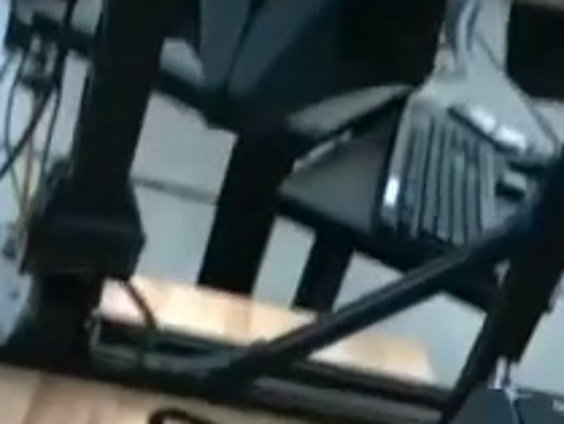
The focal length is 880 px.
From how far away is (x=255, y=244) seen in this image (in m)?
1.138

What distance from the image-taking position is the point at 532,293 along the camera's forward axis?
743 mm

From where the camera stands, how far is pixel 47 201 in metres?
0.667

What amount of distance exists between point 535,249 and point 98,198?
1.163 feet

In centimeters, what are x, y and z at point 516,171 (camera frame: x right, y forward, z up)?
(36.0, 131.0, 6.3)

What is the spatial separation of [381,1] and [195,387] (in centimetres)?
59.5

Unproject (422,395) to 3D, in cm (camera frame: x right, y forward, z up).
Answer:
(13.5, 82.0, -17.5)

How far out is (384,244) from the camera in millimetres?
1037

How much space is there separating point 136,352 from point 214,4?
0.624 meters

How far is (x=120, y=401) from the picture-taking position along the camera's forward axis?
0.736 m

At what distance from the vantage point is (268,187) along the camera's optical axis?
110.6 cm

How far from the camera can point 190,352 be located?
807 mm

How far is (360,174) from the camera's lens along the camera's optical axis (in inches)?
45.98

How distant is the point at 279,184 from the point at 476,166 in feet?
1.072

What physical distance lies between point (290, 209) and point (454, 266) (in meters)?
0.385

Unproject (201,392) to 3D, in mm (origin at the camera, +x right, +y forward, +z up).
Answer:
(-67, 763, -155)

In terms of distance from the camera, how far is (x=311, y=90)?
0.627ft
